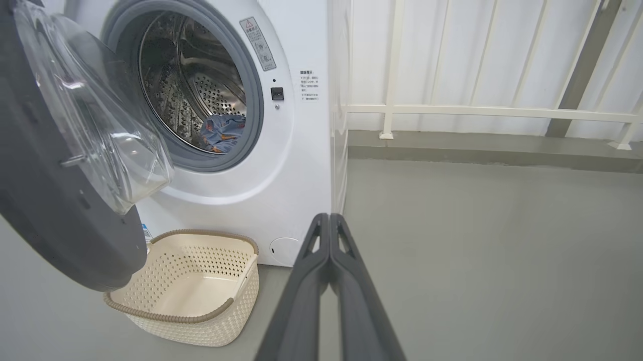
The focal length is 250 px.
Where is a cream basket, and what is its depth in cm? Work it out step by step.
Location: (191, 295)
Edge pixels: (173, 340), (191, 230)
Apparent size = sqrt((191 - 173)^2 + (340 - 230)^2) = 111 px
Physical size ≈ 24.0 cm
Distance from the camera = focal length * physical size / apparent size = 250 * 24.0 / 111 = 54.1 cm
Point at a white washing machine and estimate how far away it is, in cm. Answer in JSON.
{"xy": [296, 165], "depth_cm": 46.3}
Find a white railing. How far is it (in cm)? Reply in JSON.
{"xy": [476, 110], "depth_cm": 101.1}
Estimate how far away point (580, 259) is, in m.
0.576
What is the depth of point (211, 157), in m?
0.546
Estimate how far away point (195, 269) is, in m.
0.629
